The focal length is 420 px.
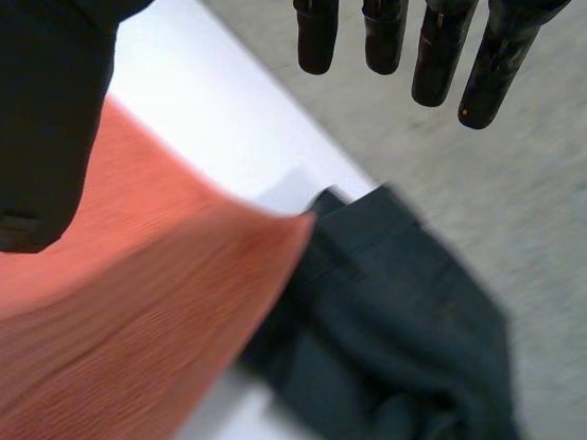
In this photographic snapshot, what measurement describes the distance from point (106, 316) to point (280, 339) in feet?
0.31

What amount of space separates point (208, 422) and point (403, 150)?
491 mm

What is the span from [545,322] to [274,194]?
47.1cm

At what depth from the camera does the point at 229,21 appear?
25.18 inches

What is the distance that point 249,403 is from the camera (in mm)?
229

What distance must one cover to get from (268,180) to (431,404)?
0.25 meters

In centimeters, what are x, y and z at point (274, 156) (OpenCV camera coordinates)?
(-2.1, -7.1, 46.7)

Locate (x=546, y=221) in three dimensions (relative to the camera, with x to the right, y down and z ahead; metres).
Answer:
(0.347, 0.001, 0.564)

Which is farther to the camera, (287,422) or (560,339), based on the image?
(560,339)

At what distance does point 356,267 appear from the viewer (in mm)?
285

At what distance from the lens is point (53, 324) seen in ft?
0.60

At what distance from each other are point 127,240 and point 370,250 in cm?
17.6

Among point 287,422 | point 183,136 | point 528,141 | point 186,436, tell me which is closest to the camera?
point 186,436

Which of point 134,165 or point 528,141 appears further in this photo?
point 528,141

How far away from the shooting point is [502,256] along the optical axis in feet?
1.97

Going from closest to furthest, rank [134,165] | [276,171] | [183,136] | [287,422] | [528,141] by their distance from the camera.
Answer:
1. [287,422]
2. [134,165]
3. [183,136]
4. [276,171]
5. [528,141]

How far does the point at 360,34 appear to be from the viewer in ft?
1.90

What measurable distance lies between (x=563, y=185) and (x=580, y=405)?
348 mm

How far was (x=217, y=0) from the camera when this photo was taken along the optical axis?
2.091 feet

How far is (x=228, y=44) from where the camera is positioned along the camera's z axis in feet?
2.07

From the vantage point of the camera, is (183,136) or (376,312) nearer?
(376,312)

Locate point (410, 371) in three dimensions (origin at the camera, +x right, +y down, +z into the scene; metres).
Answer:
(0.069, 0.090, 0.245)

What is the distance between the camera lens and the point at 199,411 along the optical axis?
20.7cm
